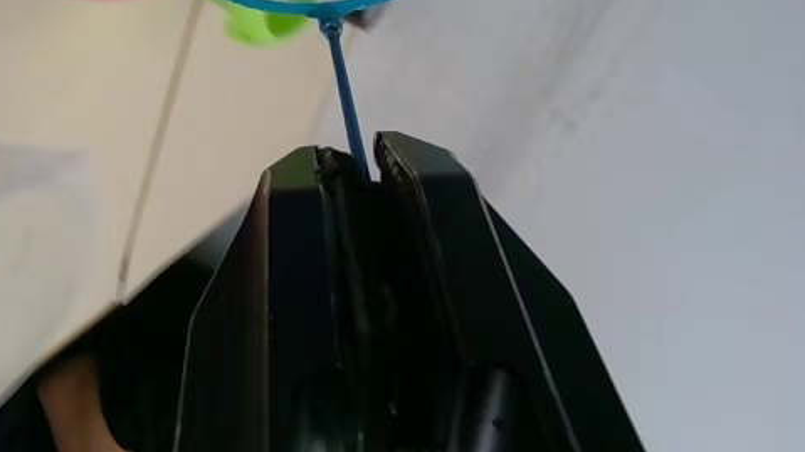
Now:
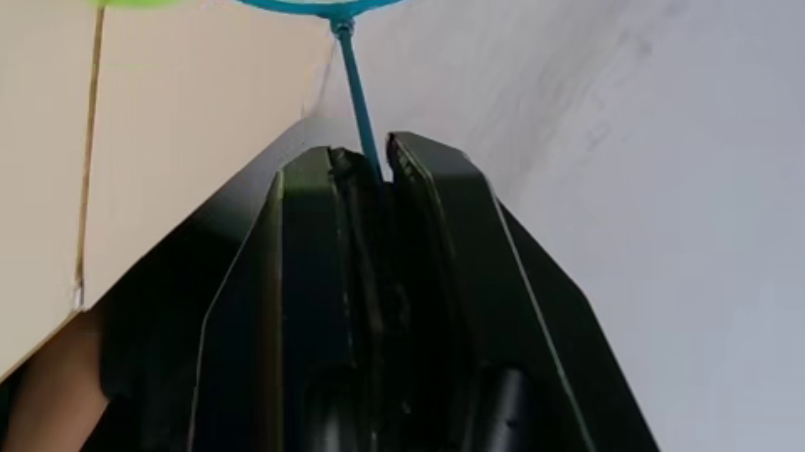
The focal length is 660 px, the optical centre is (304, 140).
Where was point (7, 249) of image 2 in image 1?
[100, 233]
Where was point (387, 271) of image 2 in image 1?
on the gripper
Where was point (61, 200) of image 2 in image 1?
[136, 202]
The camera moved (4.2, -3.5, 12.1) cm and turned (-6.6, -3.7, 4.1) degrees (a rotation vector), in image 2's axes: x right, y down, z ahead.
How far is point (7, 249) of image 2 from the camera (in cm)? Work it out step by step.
In image 1: (100, 233)
Lens distortion: small
With the camera's turn undone = (100, 233) rotated by (6.6, 3.7, -4.1) degrees = (152, 168)
Disparity in x = 152 − 7 = 145 px
Pixels from centre = 152 − 304 = -152 px
Depth = (focal length × move right − pixels from centre × move ahead) ÷ disparity = (660 × 4.2 − (-152) × 12.1) ÷ 145 = (2772 − (-1839.2)) ÷ 145 = 4611.2 ÷ 145 = 31.8 cm
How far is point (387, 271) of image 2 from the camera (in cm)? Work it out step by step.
In image 1: it moves with the camera, so can't triangulate
Depth ≈ 7.0 cm
